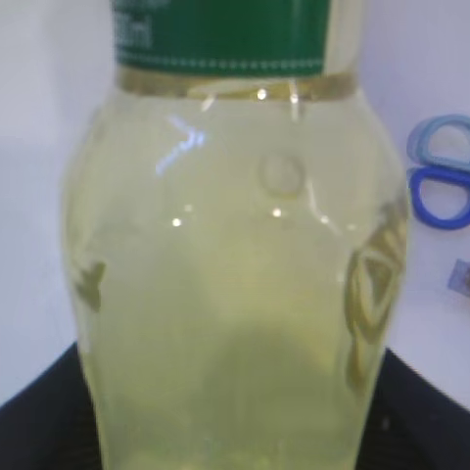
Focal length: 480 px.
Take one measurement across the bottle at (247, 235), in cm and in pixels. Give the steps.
True size ≈ 16.0 cm
Endpoints: (65, 235), (404, 235)
Size in pixels = 404 - 65 = 339 px
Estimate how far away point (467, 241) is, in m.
0.223
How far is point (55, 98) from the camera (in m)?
0.242
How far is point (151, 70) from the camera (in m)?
0.256
